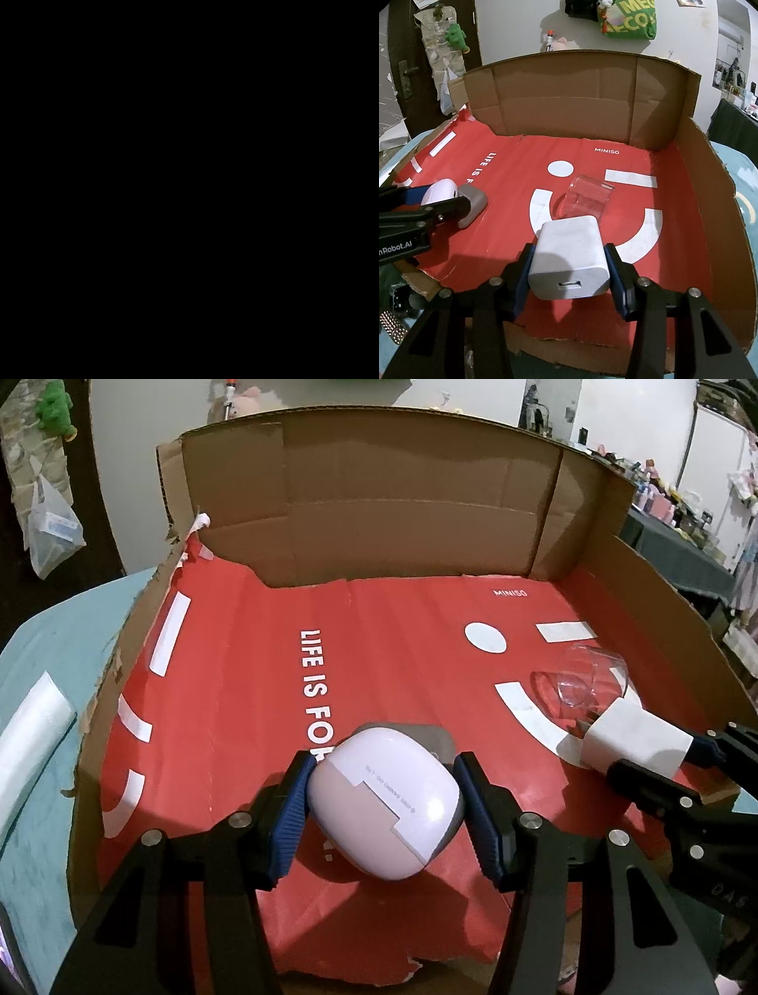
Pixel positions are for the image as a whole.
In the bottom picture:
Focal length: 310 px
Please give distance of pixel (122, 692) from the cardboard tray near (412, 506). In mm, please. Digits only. 211
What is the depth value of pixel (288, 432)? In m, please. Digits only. 0.141
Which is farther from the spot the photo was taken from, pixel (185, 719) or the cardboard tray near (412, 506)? cardboard tray near (412, 506)
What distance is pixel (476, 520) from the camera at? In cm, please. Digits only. 21.5
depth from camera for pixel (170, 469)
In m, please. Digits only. 0.121
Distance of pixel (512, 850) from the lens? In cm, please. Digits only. 6.8
